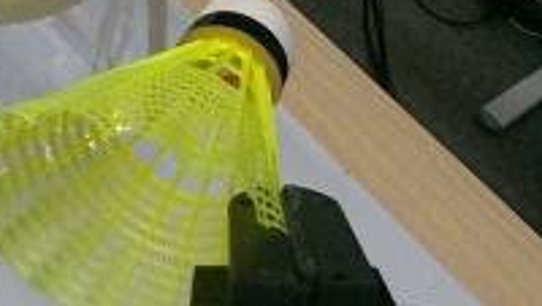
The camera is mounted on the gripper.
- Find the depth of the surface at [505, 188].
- 128.8 cm
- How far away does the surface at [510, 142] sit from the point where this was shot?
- 137.2 cm
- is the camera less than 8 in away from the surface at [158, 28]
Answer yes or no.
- no
